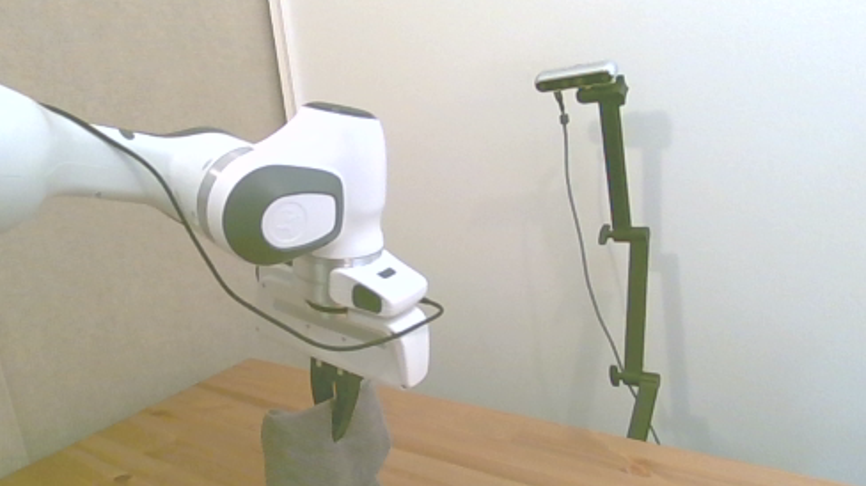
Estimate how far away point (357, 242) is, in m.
0.634
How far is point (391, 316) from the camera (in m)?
0.632
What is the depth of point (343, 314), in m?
0.680
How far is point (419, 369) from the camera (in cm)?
65.2
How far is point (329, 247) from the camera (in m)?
0.631
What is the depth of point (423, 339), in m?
0.649
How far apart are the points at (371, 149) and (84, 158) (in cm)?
23.7
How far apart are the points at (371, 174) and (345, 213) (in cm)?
4.3
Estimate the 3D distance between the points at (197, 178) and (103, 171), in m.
0.077
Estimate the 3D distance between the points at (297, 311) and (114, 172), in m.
0.224
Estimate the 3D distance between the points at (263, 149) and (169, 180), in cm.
11.0
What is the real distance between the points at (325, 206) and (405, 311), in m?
0.128
